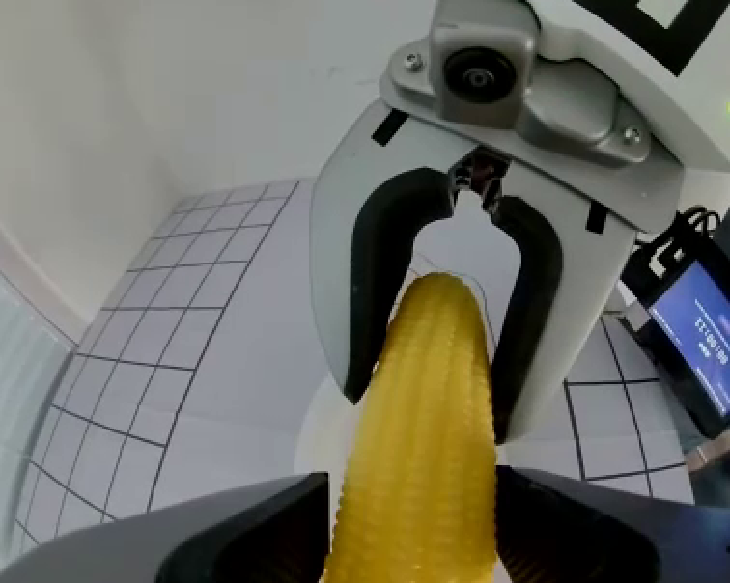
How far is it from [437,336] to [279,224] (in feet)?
1.029

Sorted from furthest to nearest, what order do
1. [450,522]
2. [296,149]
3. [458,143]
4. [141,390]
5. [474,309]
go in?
[296,149] > [141,390] > [474,309] > [458,143] > [450,522]

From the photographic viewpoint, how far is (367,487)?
0.066 metres

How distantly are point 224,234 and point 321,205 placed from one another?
322mm

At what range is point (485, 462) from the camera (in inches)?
2.72

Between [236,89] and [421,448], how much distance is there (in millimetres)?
464

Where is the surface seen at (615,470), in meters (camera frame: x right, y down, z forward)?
(0.158, 0.111, 0.123)

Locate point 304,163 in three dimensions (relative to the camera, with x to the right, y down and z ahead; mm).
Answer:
(-91, -190, 421)

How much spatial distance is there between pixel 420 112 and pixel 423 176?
0.019 metres

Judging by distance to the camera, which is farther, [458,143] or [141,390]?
[141,390]

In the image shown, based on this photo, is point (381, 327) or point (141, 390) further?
point (141, 390)

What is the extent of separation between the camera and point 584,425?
0.486ft

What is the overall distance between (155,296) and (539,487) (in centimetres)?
38.9

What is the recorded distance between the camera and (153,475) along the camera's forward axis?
0.563ft

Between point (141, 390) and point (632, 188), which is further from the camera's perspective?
point (141, 390)

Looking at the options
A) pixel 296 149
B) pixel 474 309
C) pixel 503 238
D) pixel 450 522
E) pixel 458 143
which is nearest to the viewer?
pixel 450 522

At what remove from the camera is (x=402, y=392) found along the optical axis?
8.3cm

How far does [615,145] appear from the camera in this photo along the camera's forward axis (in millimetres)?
59

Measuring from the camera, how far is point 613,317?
20.1 centimetres

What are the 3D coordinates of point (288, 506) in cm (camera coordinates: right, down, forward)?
(-2.0, 5.0, 5.8)

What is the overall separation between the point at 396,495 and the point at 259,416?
0.164m

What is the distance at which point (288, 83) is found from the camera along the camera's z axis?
34.3cm

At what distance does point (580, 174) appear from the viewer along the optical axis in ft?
0.223
